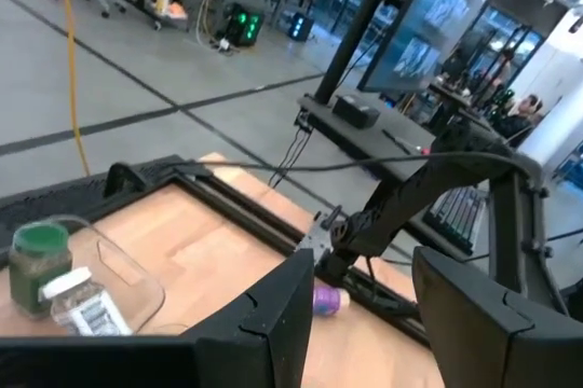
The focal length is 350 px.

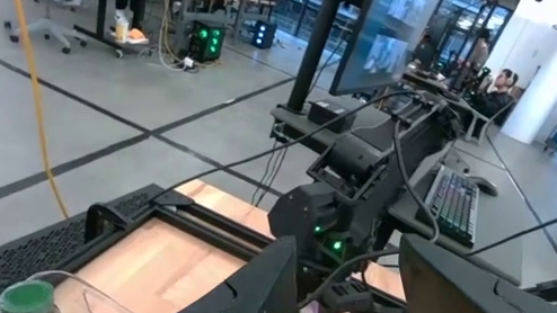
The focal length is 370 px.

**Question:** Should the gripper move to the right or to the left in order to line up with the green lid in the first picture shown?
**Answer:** left

